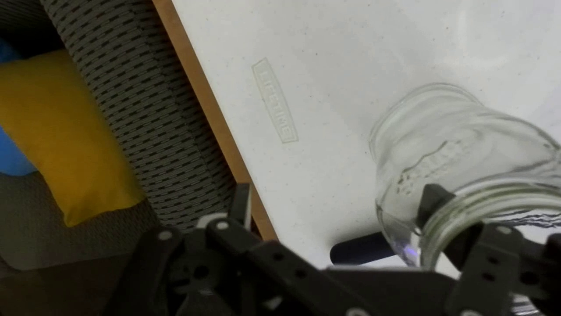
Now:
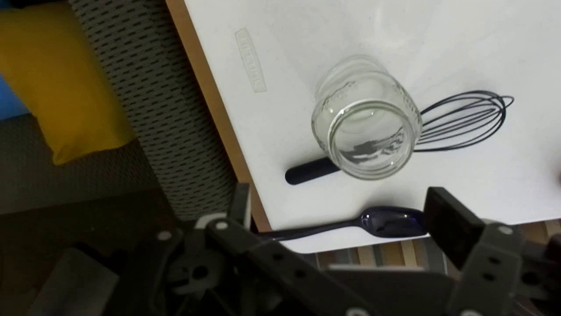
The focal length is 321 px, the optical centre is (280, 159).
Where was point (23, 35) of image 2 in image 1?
[26, 88]
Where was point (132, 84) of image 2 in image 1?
[136, 136]
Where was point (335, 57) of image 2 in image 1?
[396, 89]
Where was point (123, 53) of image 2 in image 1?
[124, 101]
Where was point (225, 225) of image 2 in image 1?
on the gripper
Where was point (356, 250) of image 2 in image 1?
out of view
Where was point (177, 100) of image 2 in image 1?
[190, 153]
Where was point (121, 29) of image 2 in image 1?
[121, 73]
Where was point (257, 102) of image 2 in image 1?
[286, 155]
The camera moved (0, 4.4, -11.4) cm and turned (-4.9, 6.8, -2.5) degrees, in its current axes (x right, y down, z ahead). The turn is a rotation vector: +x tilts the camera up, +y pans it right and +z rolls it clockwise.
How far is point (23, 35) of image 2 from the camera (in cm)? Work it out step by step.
Same point in image 1: (26, 88)
Lens distortion: small
Corrected for the turn = (26, 88) rotated by (4.9, -6.8, 2.5) degrees = (-46, 35)
Shift in x = -46 − 23 = -69 px
Pixels from centre = -46 − 280 = -326 px
Depth = (focal length × move right − pixels from centre × move ahead) / shift = (321 × 0 − (-326) × (-11.4)) / (-69) = (0 − 3716.4) / (-69) = -3716.4 / (-69) = 53.9 cm
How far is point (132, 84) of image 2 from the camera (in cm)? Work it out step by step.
Same point in image 1: (136, 136)
Lens distortion: small
Corrected for the turn = (136, 136) rotated by (4.9, -6.8, 2.5) degrees = (87, 98)
Shift in x = 87 − 132 = -45 px
Pixels from centre = 87 − 280 = -193 px
Depth = (focal length × move right − pixels from centre × move ahead) / shift = (321 × 0 − (-193) × (-11.4)) / (-45) = (0 − 2200.2) / (-45) = -2200.2 / (-45) = 48.9 cm
